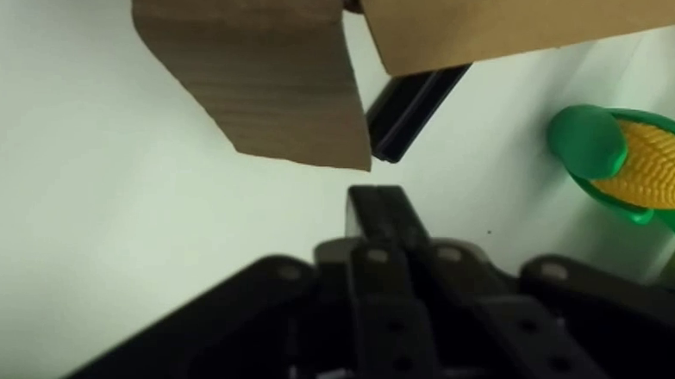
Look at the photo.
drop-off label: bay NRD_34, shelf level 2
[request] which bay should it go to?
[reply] bay NRD_34
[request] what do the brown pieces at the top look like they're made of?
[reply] they look like cardboard or thin wood.
[request] Identify the one closer to the camera: the toy corn at (655, 168) or the point at (500, 27). Reply in plain English.
[reply] The point at (500, 27), by the look of it.
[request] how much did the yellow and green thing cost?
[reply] i can't tell its price from a photo.
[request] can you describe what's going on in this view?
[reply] a black gripper pokes in from the bottom over a plain white surface. there are flat brown pieces at the top with a black object partly under them, and a green and yellow item that looks like corn sits over on the right.
[request] Is the point at (416, 113) out past 10 centimeters from the camera?
[reply] Yes
